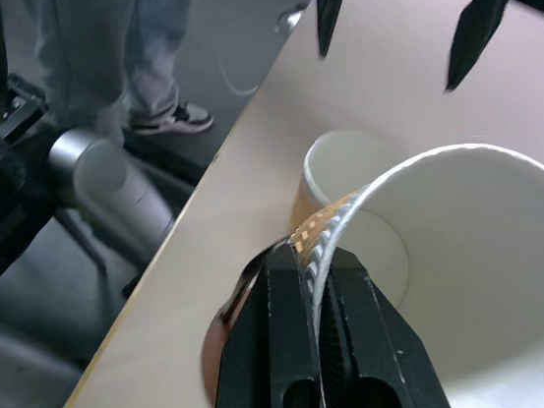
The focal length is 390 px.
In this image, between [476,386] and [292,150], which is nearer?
[476,386]

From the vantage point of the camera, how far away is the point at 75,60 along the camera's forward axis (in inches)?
31.87

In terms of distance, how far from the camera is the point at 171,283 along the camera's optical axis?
28.2 cm

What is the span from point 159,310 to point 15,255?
0.189 m

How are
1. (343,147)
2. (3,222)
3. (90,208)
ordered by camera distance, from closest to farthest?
(343,147)
(3,222)
(90,208)

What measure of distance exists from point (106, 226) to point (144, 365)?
231 millimetres

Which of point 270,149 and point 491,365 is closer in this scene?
point 491,365

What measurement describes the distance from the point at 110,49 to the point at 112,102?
0.162m

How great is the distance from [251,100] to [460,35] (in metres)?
0.210

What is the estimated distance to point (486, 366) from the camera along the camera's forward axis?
114 mm

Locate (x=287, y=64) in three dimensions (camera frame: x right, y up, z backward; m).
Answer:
(0.017, 0.150, -0.421)

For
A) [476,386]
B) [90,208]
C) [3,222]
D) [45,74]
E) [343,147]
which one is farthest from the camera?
[45,74]

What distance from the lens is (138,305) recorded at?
0.270 metres

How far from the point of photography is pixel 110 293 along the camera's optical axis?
1027 mm

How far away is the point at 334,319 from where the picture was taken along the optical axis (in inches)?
2.57

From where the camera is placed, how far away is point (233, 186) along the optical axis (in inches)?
13.10

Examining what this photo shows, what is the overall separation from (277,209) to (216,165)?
66 mm

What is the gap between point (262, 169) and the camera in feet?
1.140

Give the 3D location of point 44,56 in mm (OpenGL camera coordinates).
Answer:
(-481, 313, -809)

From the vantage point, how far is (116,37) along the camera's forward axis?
0.818 metres

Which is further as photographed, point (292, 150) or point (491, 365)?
point (292, 150)

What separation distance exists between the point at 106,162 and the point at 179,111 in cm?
85.5

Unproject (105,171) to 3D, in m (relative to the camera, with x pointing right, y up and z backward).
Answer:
(-0.185, 0.036, -0.426)
